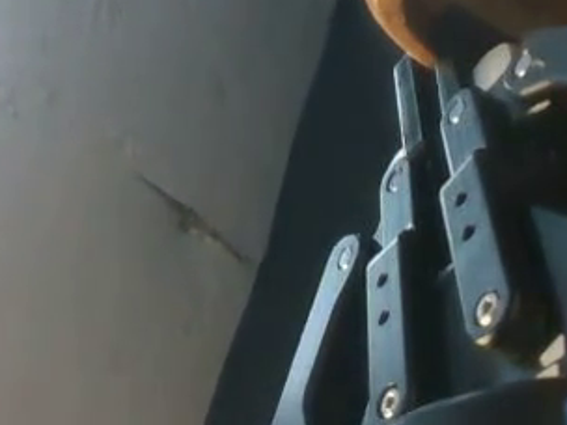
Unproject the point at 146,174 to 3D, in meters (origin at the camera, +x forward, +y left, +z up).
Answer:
(2.303, 0.277, 0.077)

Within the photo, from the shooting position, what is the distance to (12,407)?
1.908 metres

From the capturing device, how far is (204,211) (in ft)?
7.830

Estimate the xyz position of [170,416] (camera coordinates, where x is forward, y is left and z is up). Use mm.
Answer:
(2149, 213, -387)

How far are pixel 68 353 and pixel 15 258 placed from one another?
0.192 m

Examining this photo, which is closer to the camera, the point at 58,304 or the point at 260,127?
the point at 58,304

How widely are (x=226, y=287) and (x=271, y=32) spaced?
714mm

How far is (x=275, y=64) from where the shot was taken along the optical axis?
8.905ft

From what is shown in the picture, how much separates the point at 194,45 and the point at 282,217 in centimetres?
43.0

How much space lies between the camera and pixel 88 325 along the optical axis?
207.5 centimetres

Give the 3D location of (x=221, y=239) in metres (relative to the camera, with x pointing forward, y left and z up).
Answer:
(2.397, 0.132, -0.057)

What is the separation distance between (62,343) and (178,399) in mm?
276

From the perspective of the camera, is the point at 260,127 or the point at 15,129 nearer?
the point at 15,129

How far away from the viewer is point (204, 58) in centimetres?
253.8

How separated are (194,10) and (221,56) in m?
0.118

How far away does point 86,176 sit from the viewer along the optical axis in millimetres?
2189

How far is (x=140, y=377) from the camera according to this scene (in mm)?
2127

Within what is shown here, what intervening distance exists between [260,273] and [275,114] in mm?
427

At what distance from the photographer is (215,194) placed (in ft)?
7.957

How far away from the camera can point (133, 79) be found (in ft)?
7.747
